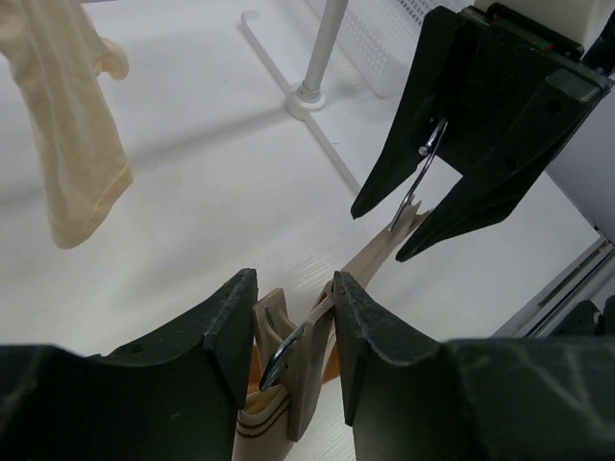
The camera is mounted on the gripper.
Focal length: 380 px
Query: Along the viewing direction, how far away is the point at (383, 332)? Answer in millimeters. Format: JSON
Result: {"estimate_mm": 84}
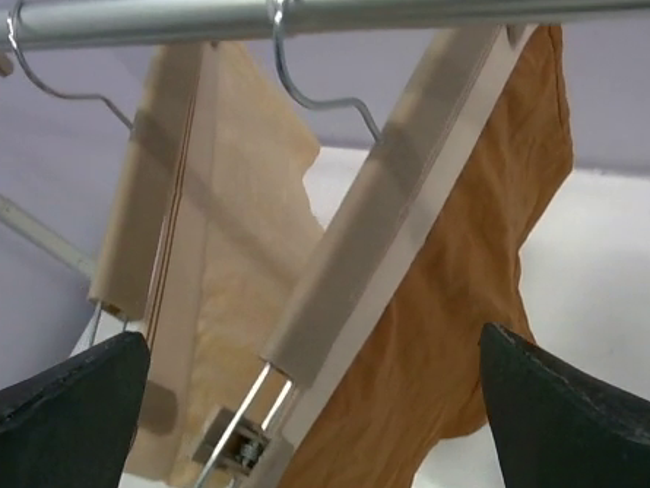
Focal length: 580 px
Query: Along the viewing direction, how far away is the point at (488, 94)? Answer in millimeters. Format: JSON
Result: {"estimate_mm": 252}
